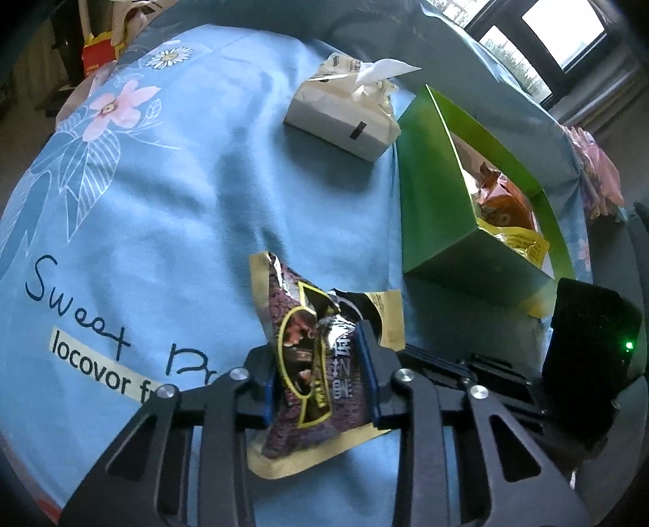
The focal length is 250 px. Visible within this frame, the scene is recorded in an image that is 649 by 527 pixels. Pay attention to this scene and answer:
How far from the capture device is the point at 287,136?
0.589ft

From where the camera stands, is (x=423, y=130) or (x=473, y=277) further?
(x=423, y=130)

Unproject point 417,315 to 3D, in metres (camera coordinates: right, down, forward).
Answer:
(0.064, 0.035, 0.163)

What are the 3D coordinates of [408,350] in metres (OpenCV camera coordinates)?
(0.050, 0.052, 0.139)

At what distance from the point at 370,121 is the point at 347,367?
0.175 meters

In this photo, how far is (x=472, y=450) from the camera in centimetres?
4.6

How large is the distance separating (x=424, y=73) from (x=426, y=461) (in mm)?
548

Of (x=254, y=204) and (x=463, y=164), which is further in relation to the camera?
(x=463, y=164)

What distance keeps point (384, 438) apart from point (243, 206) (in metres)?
0.160

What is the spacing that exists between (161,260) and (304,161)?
0.400 feet

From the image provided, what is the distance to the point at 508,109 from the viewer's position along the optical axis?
0.372 meters

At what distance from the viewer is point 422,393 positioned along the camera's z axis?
0.067m

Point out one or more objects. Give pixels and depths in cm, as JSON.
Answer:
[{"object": "green cardboard box", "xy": [438, 211], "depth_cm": 15.1}, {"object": "orange packet", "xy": [503, 195], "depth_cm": 18.9}, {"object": "glossy dark-purple snack pouch", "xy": [316, 365], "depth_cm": 9.1}, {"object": "crinkled yellow packet", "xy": [523, 243], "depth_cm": 17.9}, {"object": "blue floral cloth", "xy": [162, 211], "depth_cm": 11.8}]

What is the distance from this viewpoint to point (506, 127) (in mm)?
403

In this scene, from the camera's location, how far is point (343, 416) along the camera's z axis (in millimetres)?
91

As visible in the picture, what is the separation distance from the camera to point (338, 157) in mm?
194

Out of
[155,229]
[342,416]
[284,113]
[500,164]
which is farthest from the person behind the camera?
[500,164]

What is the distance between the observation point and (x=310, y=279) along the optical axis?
0.140 m
